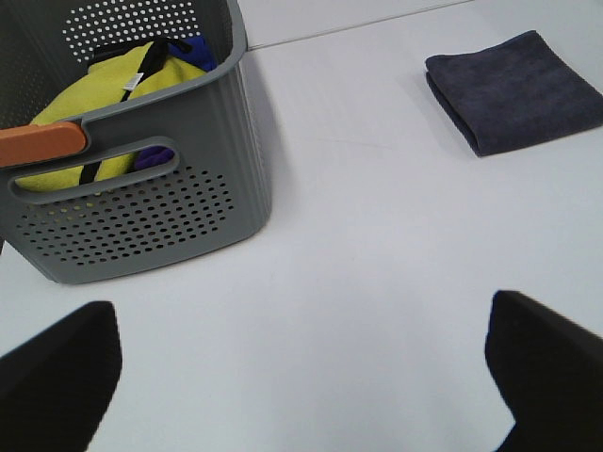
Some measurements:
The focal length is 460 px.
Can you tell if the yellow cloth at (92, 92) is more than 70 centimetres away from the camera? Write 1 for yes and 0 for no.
0
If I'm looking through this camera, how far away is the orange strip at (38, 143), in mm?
292 millimetres
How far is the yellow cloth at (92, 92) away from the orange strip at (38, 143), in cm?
20.4 centimetres
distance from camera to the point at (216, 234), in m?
0.421 metres
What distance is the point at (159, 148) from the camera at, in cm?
39.0 centimetres
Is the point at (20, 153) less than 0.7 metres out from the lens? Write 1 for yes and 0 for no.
1
